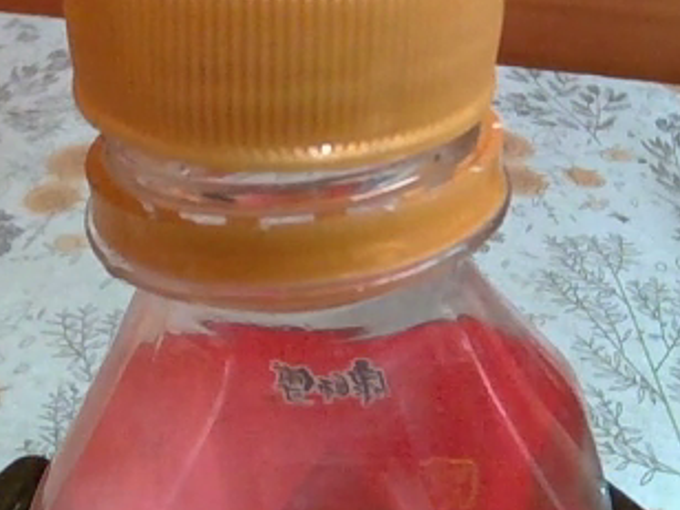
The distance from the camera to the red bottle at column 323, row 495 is 61 mm.
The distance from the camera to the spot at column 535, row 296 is 396 mm.
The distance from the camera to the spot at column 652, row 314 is 392 mm.
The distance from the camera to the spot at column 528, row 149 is 513 mm.
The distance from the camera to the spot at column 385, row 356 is 62 mm.
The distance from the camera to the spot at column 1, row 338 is 347 mm.
